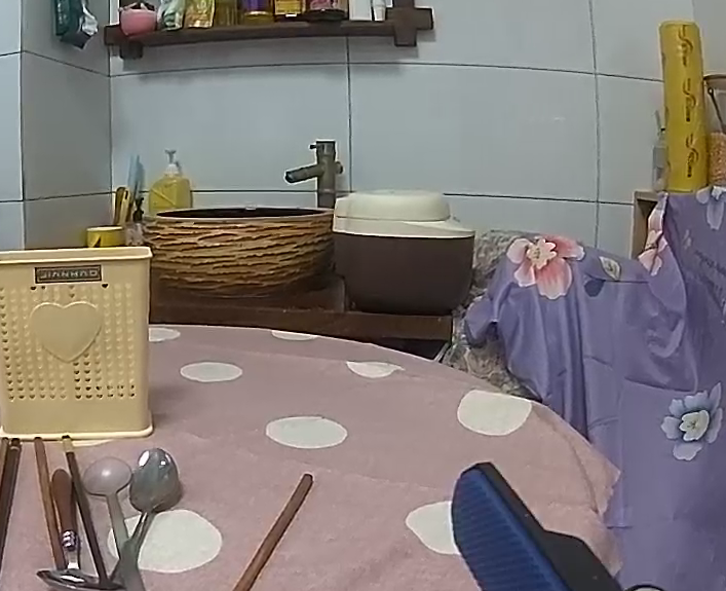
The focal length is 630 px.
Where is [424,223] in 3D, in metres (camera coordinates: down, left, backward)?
(-0.109, -0.097, -0.966)

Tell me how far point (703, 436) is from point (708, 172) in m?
0.571

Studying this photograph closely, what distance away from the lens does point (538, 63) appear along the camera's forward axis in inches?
53.90

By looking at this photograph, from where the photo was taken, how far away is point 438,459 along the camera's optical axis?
0.486 meters

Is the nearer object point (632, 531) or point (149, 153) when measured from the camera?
point (632, 531)

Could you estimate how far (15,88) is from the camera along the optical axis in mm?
1026

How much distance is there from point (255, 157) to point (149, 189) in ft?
0.849

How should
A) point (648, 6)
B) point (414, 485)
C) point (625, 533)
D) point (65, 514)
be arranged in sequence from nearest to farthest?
point (65, 514) → point (414, 485) → point (625, 533) → point (648, 6)

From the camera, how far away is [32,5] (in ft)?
3.380

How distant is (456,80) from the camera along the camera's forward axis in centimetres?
138.6

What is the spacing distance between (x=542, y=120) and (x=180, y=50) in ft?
2.865

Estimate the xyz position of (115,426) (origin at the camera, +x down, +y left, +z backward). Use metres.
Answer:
(0.110, 0.202, -0.487)

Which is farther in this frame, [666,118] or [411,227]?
[666,118]

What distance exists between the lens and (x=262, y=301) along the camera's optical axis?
1058mm

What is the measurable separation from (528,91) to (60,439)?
1261 mm

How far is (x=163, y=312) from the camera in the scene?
102.1 cm

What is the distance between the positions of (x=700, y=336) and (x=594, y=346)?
243 millimetres

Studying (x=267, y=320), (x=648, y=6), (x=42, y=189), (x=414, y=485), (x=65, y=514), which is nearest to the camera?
(x=65, y=514)

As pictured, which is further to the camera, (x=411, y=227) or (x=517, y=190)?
(x=517, y=190)

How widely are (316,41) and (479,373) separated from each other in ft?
2.782

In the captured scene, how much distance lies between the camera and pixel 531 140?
140.3 cm

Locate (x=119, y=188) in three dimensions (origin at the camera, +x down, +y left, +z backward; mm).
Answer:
(-261, 578, -1420)

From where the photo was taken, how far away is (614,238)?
1432mm
